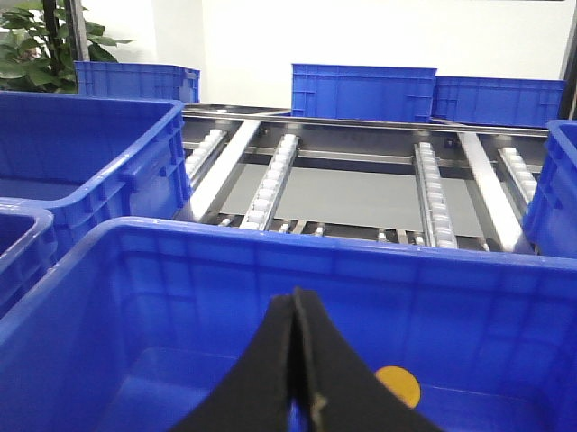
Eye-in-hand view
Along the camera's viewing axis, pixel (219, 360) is 47 cm out.
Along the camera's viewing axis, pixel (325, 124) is 103 cm out.
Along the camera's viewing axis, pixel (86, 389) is 38 cm out.
